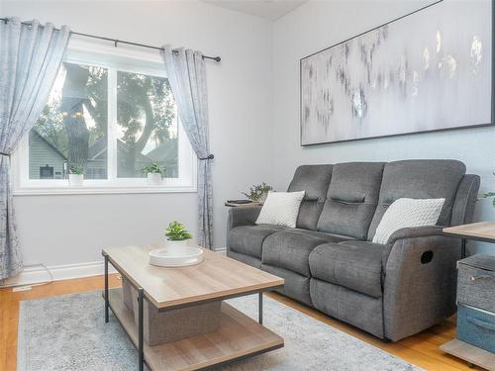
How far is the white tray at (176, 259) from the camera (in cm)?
192.4
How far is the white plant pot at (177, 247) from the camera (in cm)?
194.5
